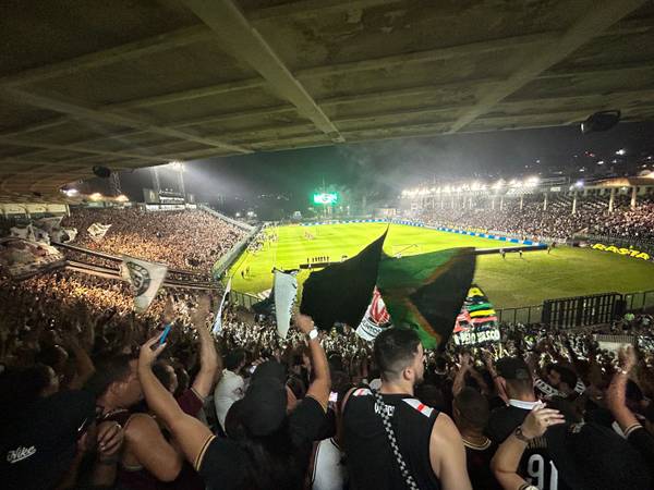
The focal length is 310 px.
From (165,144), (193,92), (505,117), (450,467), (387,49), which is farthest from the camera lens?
(165,144)

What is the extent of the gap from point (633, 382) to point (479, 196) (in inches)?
3073

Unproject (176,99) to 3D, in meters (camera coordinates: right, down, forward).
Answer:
(-1.76, -1.69, 3.62)

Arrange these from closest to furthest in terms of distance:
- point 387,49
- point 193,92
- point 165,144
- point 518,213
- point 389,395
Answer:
point 389,395
point 387,49
point 193,92
point 165,144
point 518,213

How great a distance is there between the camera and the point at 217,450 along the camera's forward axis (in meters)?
1.78

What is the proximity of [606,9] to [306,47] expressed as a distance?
2.32 metres

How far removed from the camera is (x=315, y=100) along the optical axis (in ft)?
13.4

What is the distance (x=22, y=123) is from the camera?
439cm

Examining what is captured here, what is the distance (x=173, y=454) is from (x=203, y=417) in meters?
1.15

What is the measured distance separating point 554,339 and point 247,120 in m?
12.0

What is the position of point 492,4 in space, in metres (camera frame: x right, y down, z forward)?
(1.26, -1.84, 2.38)

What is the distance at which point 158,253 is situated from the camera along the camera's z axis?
25828 millimetres

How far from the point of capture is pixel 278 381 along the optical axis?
2.15 meters

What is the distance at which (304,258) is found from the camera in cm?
3572

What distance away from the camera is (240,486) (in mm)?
1816

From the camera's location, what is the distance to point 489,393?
15.9 feet

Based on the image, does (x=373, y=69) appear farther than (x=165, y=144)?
No

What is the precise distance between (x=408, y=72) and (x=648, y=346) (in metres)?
12.2

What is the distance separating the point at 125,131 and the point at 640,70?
267 inches

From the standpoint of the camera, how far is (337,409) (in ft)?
9.14

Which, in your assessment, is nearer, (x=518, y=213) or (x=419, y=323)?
(x=419, y=323)

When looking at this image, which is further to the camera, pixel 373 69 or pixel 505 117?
pixel 505 117

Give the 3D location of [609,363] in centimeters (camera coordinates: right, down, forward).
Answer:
(566, 237, 623)
